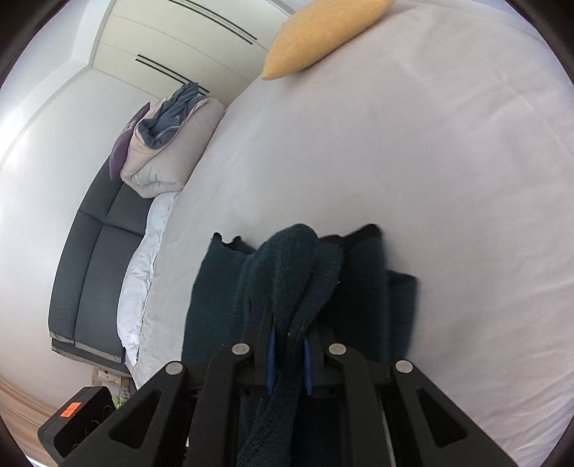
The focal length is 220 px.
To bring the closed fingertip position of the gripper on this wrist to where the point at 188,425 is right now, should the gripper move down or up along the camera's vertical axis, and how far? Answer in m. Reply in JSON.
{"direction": "down", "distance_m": 0.023}

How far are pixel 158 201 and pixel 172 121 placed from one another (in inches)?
19.97

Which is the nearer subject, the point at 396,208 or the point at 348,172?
the point at 396,208

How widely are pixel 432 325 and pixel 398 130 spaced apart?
6.51 inches

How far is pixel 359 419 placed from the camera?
44 millimetres

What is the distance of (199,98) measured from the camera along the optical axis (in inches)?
40.52

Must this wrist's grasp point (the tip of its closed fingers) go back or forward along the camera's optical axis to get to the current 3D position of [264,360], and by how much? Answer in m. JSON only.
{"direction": "back", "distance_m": 0.055}

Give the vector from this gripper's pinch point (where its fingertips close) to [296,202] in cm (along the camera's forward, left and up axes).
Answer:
(11.1, -0.9, 8.7)

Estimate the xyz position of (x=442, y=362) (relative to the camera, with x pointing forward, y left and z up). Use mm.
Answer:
(83, -81, -60)

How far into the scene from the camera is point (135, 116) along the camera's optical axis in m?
0.93

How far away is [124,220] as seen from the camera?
1.27 meters

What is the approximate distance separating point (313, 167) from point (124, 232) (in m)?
1.56

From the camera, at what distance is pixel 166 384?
56 mm

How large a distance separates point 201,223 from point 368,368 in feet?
1.75

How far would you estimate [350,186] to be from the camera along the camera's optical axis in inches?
7.30

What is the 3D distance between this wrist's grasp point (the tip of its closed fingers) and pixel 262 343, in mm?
48

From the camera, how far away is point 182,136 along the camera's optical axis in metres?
1.00

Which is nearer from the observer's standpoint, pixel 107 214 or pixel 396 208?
pixel 396 208

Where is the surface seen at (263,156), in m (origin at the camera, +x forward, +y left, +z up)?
(0.377, 0.042, 0.167)

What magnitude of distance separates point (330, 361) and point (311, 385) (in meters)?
0.01

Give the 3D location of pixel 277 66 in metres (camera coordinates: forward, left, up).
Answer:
(0.387, 0.021, 0.423)

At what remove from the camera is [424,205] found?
0.12 m

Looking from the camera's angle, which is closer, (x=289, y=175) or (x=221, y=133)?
(x=289, y=175)

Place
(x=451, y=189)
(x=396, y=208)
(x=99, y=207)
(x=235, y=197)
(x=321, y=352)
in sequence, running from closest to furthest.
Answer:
(x=321, y=352)
(x=451, y=189)
(x=396, y=208)
(x=235, y=197)
(x=99, y=207)

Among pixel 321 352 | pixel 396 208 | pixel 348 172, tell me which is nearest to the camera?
pixel 321 352

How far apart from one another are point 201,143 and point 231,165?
0.78 meters

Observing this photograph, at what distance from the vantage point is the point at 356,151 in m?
0.20
